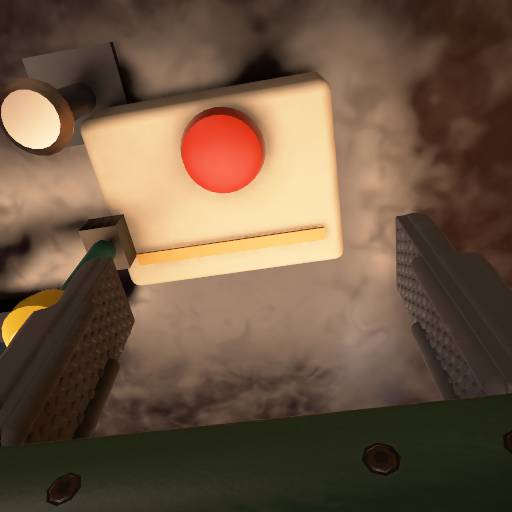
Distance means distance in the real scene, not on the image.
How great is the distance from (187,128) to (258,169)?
55 mm

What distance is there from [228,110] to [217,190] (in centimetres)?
5.4

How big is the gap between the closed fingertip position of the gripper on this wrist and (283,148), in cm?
18.2

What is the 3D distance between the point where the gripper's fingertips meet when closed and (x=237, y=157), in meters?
0.160

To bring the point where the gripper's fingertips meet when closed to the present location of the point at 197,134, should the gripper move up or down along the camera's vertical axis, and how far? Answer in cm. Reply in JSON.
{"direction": "up", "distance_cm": 8.5}

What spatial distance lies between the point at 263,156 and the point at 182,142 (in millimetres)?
56

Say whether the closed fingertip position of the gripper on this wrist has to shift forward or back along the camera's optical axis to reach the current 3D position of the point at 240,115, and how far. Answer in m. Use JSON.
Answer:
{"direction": "forward", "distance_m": 0.140}

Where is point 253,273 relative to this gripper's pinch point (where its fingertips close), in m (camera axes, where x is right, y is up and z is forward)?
(-0.003, -0.012, 0.280)

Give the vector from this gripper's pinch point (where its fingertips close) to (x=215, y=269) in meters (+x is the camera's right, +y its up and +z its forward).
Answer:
(-0.033, -0.006, 0.209)

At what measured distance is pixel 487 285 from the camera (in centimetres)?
10.1

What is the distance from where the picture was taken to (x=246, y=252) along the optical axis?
355 mm

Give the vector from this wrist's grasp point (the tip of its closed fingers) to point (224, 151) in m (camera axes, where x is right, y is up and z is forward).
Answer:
(-0.021, 0.075, 0.141)

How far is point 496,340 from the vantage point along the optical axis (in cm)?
8.6

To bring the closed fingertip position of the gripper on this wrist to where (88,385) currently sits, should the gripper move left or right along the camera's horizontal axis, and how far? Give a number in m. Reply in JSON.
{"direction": "left", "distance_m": 0.046}

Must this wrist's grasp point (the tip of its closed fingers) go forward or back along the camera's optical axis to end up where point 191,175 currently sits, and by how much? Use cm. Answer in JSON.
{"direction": "forward", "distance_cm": 15.2}

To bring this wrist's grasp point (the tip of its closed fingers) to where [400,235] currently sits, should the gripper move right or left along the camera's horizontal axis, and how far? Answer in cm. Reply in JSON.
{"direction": "right", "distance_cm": 4.4}

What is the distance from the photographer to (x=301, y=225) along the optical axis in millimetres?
343

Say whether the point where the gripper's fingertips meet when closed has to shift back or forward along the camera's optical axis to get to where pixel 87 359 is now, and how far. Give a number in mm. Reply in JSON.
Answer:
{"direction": "back", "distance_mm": 29}

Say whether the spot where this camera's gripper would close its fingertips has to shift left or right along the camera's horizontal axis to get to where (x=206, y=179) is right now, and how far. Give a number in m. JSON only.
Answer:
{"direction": "left", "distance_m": 0.034}

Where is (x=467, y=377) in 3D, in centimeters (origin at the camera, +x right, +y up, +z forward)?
(4.6, -2.7, 9.6)
